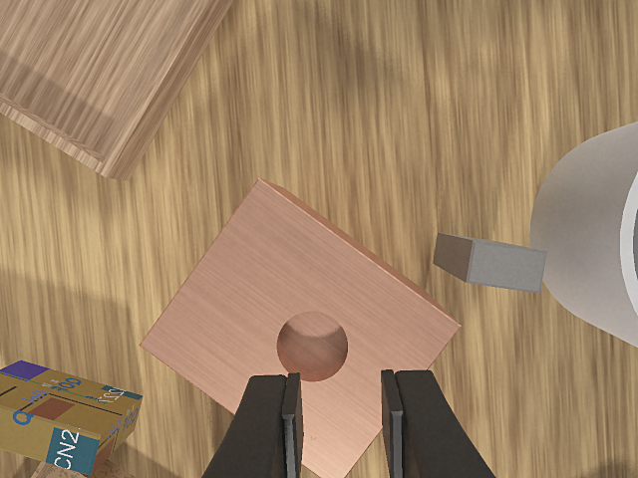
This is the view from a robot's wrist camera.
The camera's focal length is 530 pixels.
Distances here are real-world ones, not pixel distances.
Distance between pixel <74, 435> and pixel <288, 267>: 110 mm
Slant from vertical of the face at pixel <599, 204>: 1 degree
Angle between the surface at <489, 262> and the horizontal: 0 degrees
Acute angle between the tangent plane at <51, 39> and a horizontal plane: 0 degrees
